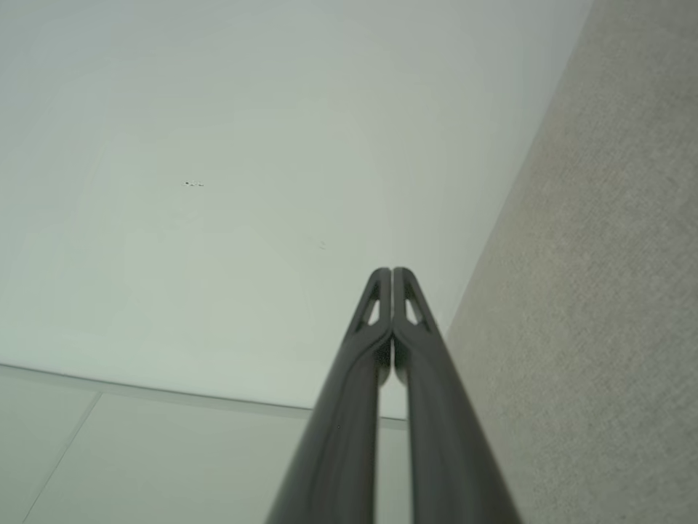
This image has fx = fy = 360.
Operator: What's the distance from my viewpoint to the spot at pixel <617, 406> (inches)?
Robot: ~7 inches
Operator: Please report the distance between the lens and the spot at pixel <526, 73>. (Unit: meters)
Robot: ~0.46 meters
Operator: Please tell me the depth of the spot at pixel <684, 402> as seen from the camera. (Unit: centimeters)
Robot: ~14 centimeters
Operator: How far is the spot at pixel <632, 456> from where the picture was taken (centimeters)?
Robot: ~16 centimeters
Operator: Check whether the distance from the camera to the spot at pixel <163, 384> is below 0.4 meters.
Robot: No
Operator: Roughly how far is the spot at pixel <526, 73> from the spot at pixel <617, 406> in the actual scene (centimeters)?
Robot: ~46 centimeters
